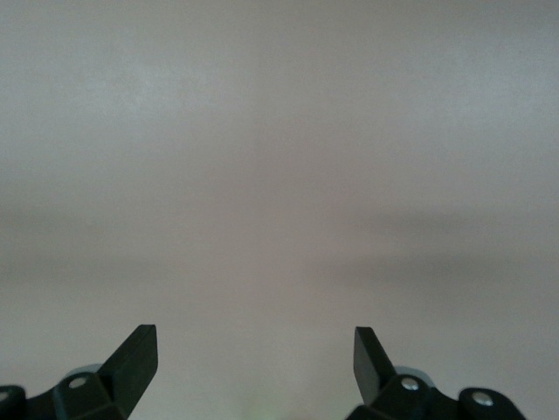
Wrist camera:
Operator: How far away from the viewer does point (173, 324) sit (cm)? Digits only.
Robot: 59.1
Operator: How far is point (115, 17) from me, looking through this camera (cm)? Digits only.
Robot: 48.3
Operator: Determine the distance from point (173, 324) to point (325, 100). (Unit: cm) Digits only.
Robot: 45.2
